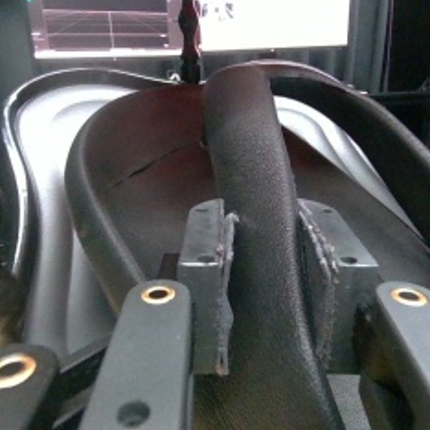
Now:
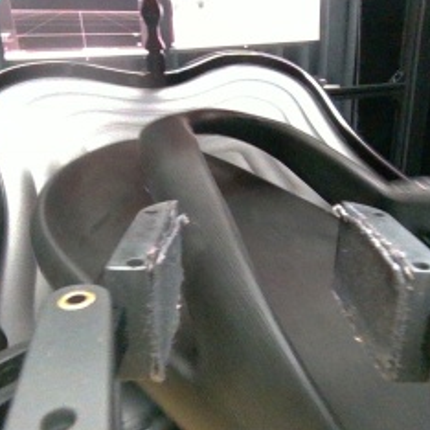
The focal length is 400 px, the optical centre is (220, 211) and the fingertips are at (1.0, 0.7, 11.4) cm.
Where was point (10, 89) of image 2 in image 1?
[45, 95]
